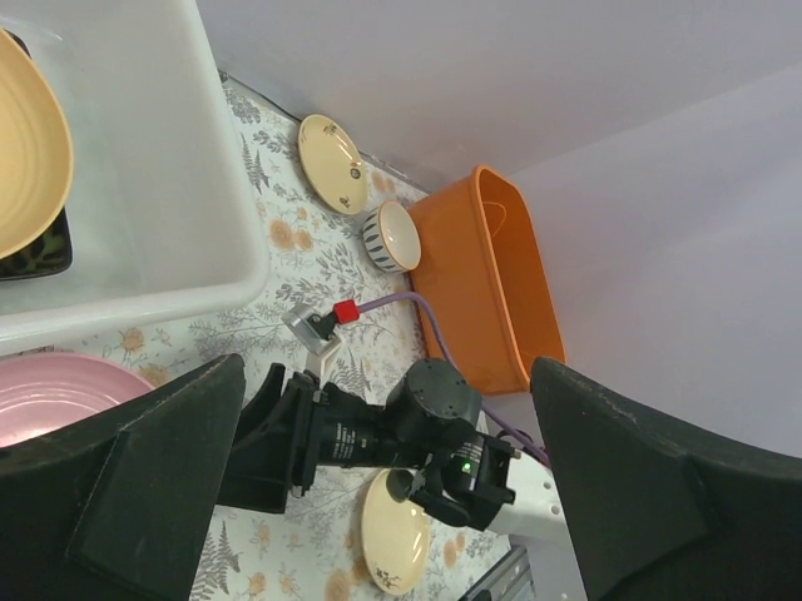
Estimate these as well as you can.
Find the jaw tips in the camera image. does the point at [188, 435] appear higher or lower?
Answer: Lower
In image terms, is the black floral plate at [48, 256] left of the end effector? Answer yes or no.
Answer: Yes
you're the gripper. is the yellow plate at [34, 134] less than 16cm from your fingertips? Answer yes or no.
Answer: No
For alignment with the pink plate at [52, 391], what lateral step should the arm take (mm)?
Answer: Left by 245mm
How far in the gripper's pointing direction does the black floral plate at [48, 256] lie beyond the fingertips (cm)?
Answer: 16.4cm
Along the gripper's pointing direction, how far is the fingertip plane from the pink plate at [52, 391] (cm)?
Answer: 9.4cm
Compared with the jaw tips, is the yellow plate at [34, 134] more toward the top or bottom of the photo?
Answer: Top
